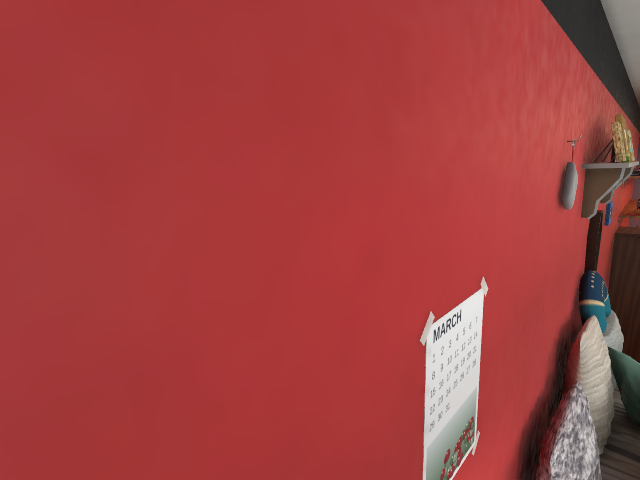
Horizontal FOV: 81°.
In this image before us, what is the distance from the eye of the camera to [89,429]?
20.5 centimetres

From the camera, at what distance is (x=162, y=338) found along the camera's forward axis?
0.23m

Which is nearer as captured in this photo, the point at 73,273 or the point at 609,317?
the point at 73,273

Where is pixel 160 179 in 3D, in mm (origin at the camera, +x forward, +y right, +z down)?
(220, -93, -35)

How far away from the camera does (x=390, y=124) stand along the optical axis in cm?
39.9

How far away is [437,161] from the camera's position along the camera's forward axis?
493mm

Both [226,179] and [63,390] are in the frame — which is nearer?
[63,390]

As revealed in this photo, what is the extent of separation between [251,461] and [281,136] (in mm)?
255

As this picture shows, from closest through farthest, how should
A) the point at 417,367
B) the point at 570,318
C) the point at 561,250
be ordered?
the point at 417,367, the point at 561,250, the point at 570,318

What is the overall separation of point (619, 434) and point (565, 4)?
1561 mm

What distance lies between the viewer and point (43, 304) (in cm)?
18.3

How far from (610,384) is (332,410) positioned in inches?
61.29

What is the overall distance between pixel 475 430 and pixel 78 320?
2.527ft

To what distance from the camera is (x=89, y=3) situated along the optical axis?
0.606ft

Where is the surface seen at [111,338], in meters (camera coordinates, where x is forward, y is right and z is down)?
(0.208, -0.115, 0.054)

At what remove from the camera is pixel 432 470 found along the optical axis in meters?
0.59

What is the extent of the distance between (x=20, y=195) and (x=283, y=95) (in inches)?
7.07

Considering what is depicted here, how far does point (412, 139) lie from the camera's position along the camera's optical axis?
438 mm

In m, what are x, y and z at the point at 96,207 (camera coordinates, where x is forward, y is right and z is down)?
(0.196, -0.116, -0.017)

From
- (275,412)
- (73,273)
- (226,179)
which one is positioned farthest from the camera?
(275,412)

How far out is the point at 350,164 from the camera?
35.4 cm

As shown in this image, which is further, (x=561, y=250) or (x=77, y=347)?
(x=561, y=250)

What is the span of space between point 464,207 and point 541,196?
52.7cm
